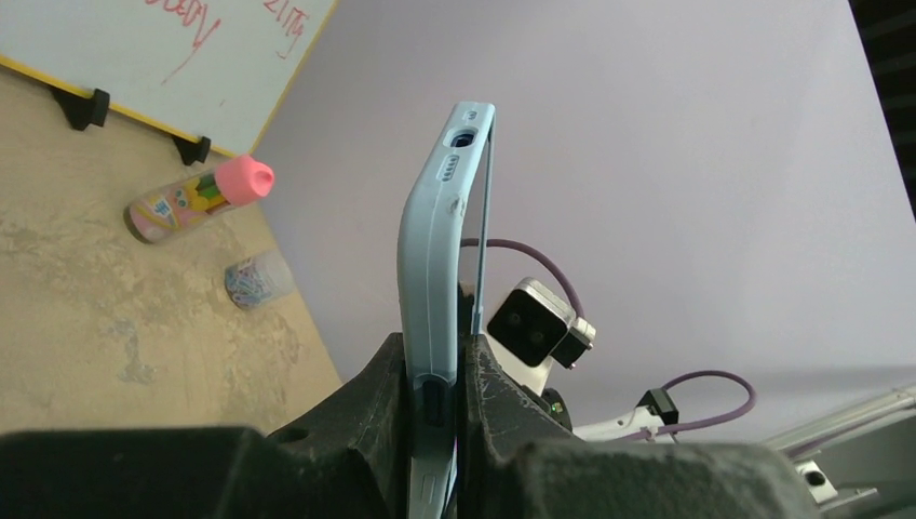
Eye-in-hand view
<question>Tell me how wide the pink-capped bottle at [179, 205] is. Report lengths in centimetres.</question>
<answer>3.7 centimetres.</answer>
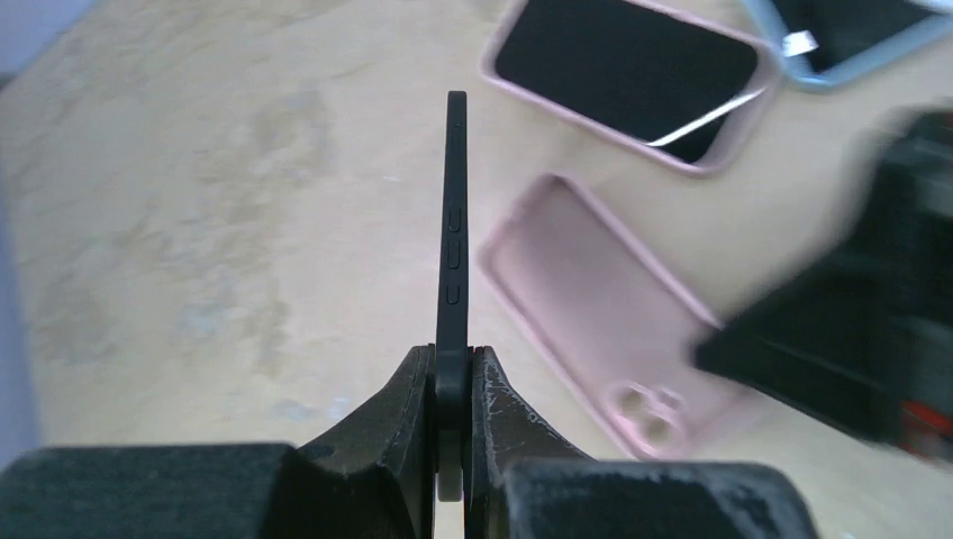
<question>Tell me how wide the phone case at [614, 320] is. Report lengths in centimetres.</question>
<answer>8.2 centimetres.</answer>
